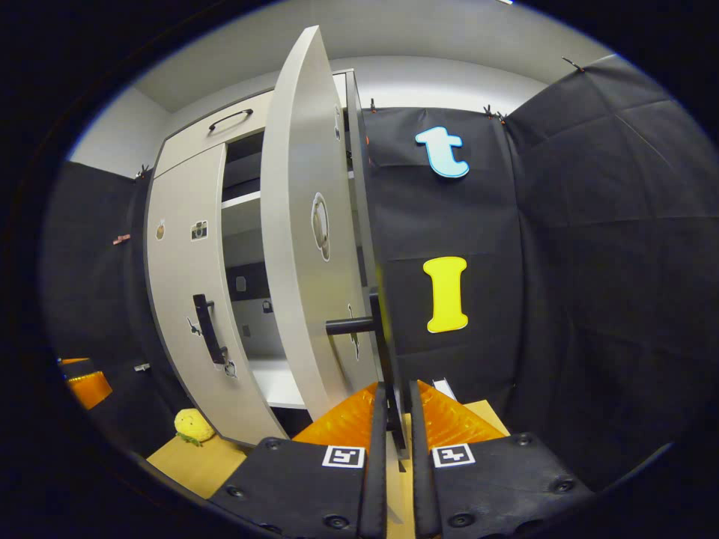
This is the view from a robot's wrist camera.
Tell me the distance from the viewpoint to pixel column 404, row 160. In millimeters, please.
The depth is 538 millimeters.
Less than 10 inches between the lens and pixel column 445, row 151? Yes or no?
no
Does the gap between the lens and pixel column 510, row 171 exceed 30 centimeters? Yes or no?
yes
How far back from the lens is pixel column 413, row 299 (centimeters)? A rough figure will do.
Estimated at 58 centimeters.
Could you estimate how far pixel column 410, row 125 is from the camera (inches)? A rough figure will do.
Close to 20 inches.
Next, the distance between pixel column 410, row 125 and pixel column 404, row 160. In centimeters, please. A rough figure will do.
Around 15 centimeters, point to point.
